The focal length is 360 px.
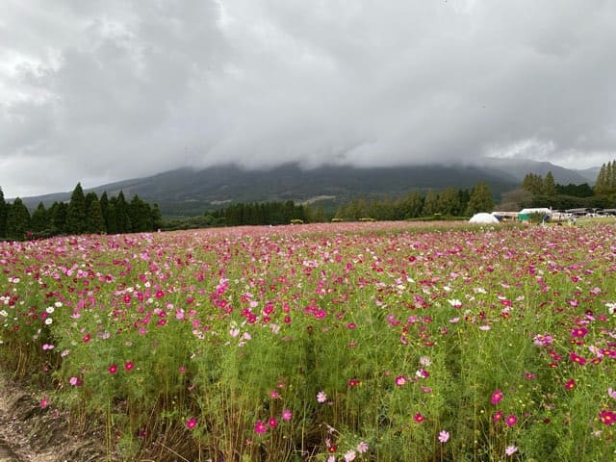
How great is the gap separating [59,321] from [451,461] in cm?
415

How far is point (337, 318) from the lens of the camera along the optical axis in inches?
142

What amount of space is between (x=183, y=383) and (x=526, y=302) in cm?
353

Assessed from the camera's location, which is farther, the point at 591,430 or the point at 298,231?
the point at 298,231

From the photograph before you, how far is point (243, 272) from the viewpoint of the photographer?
5.77 m

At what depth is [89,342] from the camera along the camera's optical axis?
332cm

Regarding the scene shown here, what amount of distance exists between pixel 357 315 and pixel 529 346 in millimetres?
1411

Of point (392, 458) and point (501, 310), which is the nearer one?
point (392, 458)

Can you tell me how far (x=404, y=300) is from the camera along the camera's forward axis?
3.78m

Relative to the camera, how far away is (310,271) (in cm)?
511

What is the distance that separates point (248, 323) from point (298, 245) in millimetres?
5561

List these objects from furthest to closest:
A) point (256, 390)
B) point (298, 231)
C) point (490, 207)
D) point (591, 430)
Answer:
point (490, 207), point (298, 231), point (256, 390), point (591, 430)

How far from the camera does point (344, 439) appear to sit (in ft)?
8.81

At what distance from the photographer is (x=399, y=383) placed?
89.5 inches

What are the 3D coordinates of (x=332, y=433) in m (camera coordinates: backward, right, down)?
(-3.09, 0.21, 1.73)

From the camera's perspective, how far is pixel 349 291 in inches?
172

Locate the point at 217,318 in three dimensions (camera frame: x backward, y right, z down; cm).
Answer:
(-333, -84, 80)

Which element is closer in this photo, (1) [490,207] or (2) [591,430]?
(2) [591,430]

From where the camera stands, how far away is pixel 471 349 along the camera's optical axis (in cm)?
307

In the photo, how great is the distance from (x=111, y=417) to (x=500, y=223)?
21493 millimetres

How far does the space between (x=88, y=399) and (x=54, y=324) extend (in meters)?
1.69

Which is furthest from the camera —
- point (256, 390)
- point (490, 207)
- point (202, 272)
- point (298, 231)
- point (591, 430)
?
point (490, 207)

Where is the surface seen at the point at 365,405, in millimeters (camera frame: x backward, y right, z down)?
(-2934, 463, 1414)
